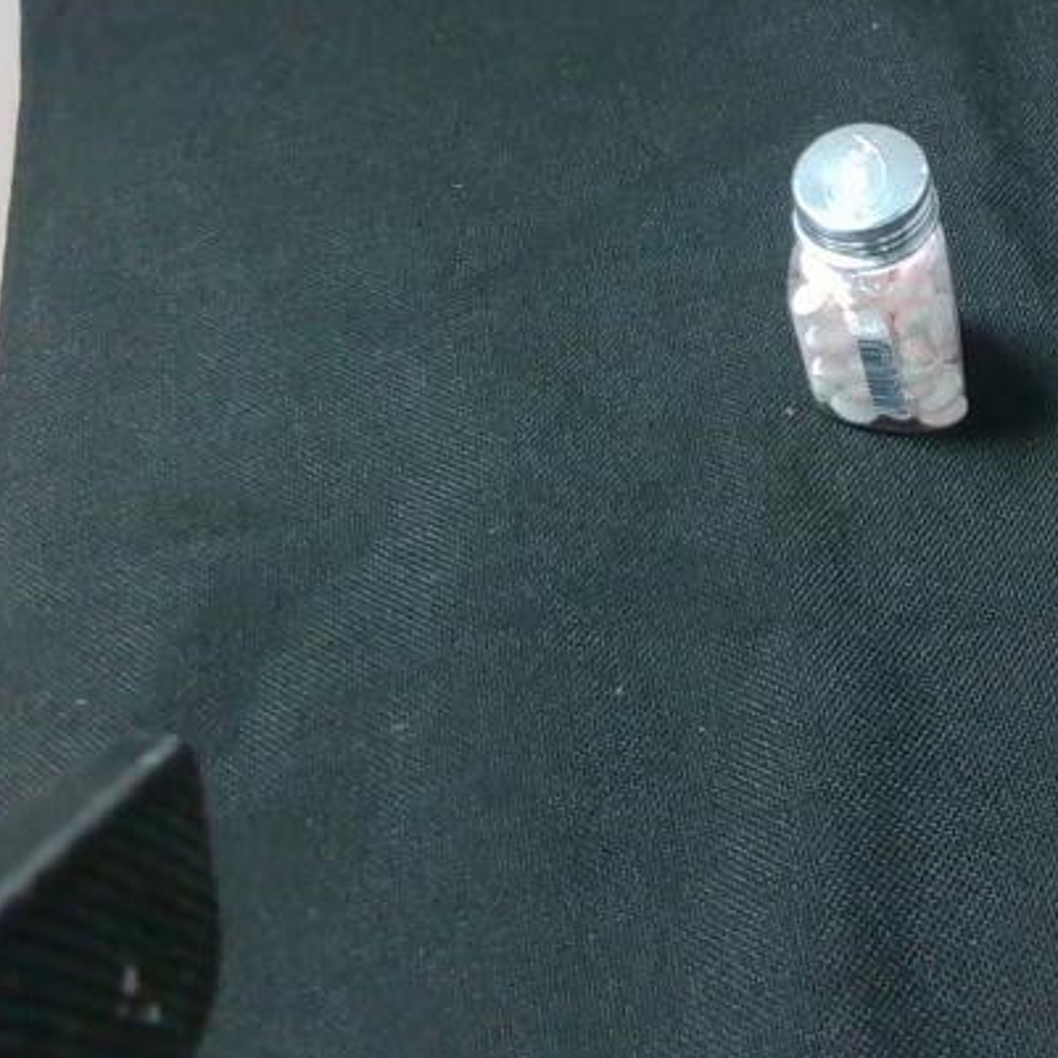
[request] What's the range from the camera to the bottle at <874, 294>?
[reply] 36.6 cm
